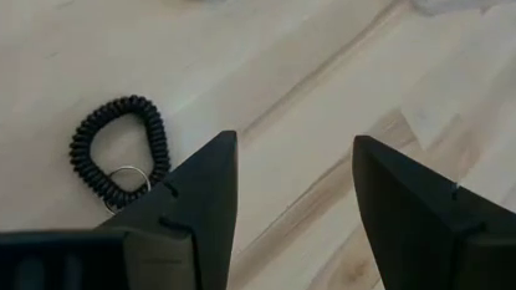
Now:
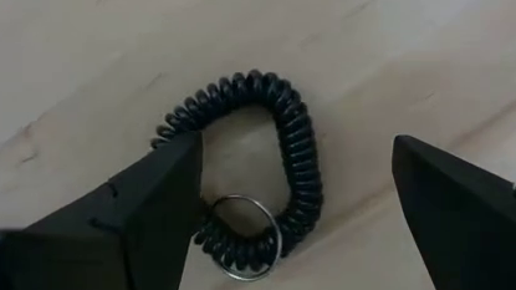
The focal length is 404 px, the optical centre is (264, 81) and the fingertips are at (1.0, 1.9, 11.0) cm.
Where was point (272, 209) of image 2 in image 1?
[146, 174]
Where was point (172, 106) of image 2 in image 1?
[85, 115]
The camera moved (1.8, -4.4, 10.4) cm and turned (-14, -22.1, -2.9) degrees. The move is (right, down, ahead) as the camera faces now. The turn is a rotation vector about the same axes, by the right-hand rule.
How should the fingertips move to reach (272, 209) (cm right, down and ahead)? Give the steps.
Same point in image 1: (146, 174)
Lens distortion: small
With the camera's turn undone = (146, 174) rotated by (14, 22.1, 2.9) degrees = (305, 69)
Disparity in y = 69 - 209 = -140 px
Pixels from centre = 69 - 81 = -12 px
Depth = (focal length × move down - pixels from centre × move ahead) / disparity = (404 × (-4.4) - (-12) × 10.4) / (-140) = (-1777.6 - (-124.8)) / (-140) = -1652.8 / (-140) = 11.8 cm
Right of the camera = (x - centre x) × depth / focal length = (272 - 264) × 11.8 / 404 = 0.2 cm
Down from the camera = (y - centre y) × depth / focal length = (209 - 81) × 11.8 / 404 = 3.7 cm
From the fingertips = (right, down, depth) - fingertips = (0.2, 3.7, 11.8) - (1.0, 1.9, 11.0) = (-0.8, 1.8, 0.8) cm
Would the fingertips close on that exact spot? no
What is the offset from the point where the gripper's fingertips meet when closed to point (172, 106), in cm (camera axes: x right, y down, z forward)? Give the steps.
Same point in image 1: (85, 115)
Lens distortion: small
With the camera's turn undone = (85, 115) rotated by (14, 22.1, 2.9) degrees = (252, 11)
Disparity in y = 11 - 106 = -95 px
Pixels from centre = 11 - 81 = -70 px
Depth = (focal length × move down - pixels from centre × move ahead) / disparity = (404 × (-4.4) - (-70) × 10.4) / (-95) = (-1777.6 - (-728)) / (-95) = -1049.6 / (-95) = 11.0 cm
Right of the camera = (x - centre x) × depth / focal length = (172 - 264) × 11.0 / 404 = -2.5 cm
Down from the camera = (y - centre y) × depth / focal length = (106 - 81) × 11.0 / 404 = 0.7 cm
From the fingertips = (right, down, depth) - fingertips = (-2.5, 0.7, 11.0) - (1.0, 1.9, 11.0) = (-3.5, -1.2, 0.0) cm
Would the fingertips close on that exact spot? maybe
